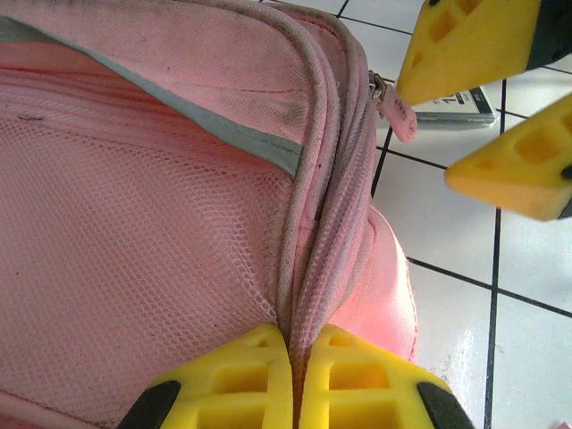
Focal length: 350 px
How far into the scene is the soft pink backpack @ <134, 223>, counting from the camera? Roughly 11.0 cm.
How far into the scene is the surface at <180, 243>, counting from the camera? Roughly 10.6 cm.
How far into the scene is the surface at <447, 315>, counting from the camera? Roughly 23.4 cm.
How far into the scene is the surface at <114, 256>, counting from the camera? Roughly 10.9 cm.
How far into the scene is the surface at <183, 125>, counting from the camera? Roughly 11.8 cm.
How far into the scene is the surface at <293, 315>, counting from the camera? Roughly 8.3 cm.
